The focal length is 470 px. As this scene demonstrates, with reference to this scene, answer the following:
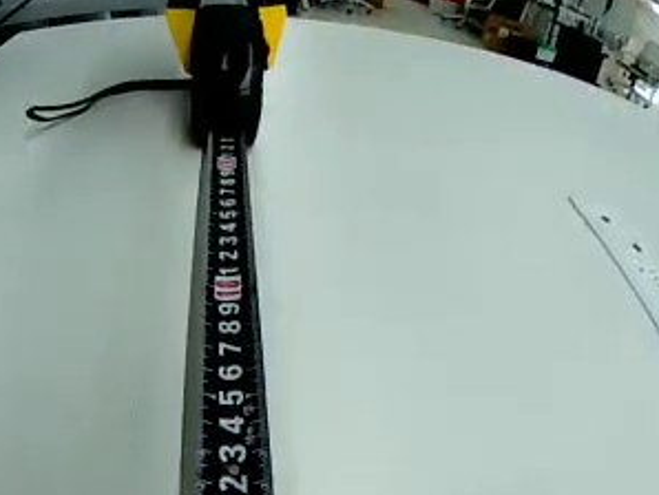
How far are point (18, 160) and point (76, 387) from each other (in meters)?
0.19

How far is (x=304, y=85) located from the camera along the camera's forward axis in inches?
16.02

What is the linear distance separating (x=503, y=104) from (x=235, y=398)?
46.3cm

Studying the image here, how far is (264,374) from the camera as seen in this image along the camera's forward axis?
0.17m

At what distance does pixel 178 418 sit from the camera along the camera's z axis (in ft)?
0.48

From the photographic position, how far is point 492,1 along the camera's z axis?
4407mm

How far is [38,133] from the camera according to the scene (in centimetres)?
28.5

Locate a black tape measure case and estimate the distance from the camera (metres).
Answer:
(224, 54), 0.262 metres

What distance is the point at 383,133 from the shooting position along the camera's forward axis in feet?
1.16

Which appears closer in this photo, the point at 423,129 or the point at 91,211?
the point at 91,211

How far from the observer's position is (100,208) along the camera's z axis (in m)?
0.23

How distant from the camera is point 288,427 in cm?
15.4

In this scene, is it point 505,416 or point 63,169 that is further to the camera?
point 63,169

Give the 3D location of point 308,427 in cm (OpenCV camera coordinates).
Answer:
(-0.6, 6.3, 15.6)

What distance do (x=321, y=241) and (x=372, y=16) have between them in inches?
176.75

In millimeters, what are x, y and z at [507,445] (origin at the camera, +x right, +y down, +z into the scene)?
(74, 74, 165)

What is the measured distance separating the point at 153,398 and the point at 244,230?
0.09m

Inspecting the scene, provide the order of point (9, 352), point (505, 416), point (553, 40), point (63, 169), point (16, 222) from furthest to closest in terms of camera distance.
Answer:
point (553, 40) > point (63, 169) > point (16, 222) > point (505, 416) > point (9, 352)
